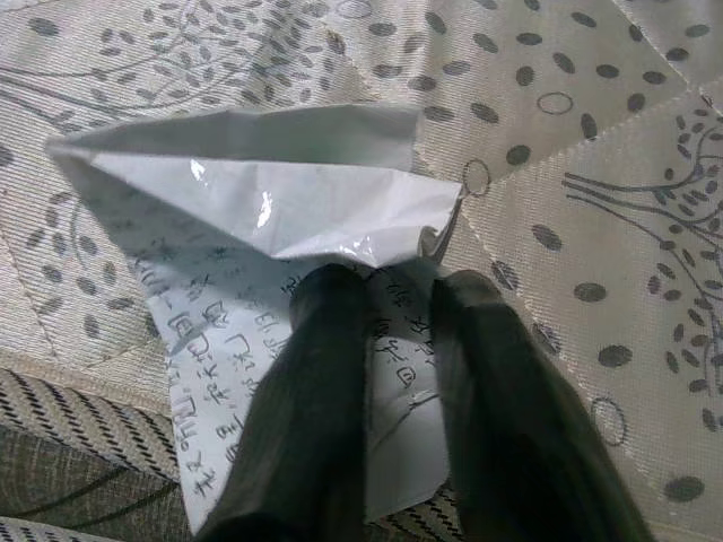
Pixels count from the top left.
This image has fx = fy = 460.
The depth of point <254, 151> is 9 centimetres.
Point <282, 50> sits 12 centimetres from the camera.
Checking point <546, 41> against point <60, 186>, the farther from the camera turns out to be point <546, 41>.
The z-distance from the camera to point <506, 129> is 12 centimetres.
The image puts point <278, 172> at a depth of 9 centimetres.
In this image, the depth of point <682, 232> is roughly 11 centimetres.
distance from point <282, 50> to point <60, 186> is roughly 6 centimetres
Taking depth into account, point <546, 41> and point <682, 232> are 6 centimetres apart.
